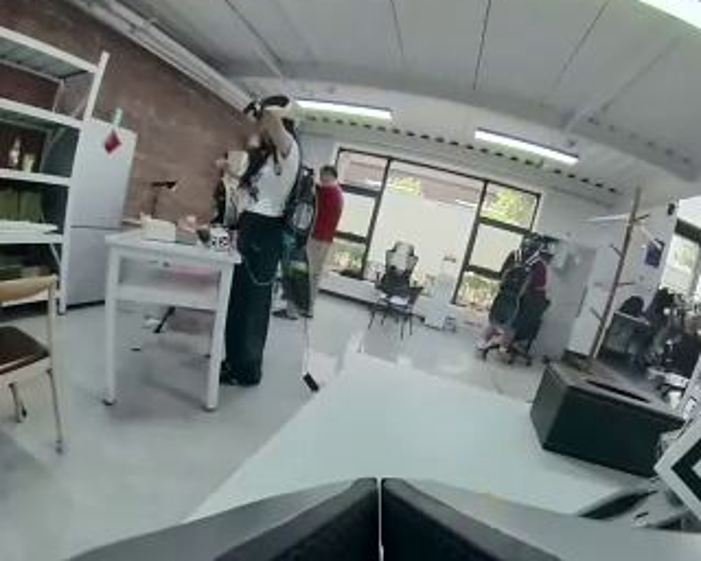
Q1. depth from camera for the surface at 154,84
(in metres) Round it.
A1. Roughly 3.12 metres.

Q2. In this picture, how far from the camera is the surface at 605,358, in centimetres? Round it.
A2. 427 centimetres or so.

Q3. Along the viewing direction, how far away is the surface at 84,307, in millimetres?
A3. Roughly 2440 millimetres from the viewpoint.

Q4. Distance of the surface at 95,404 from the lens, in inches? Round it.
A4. Roughly 53 inches from the viewpoint.

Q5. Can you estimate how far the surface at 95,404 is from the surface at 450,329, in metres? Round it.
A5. About 4.50 metres apart.

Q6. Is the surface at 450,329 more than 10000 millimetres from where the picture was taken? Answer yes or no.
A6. No

